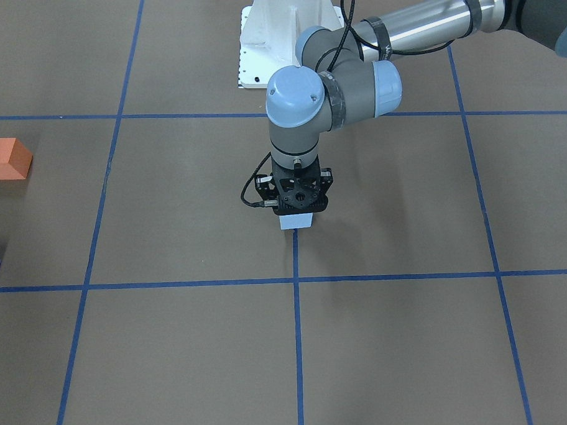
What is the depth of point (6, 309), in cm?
78.6
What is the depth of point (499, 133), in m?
1.008
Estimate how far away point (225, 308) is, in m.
0.806
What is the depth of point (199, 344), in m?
0.776
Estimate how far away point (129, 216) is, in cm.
87.5
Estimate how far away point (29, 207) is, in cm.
87.3
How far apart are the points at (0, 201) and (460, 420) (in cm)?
98.6
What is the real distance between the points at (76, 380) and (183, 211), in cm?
35.7
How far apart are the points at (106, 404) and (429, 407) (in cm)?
55.4
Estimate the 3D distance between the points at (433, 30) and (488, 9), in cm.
10.7
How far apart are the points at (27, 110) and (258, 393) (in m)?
0.815
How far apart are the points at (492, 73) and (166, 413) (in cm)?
104.8
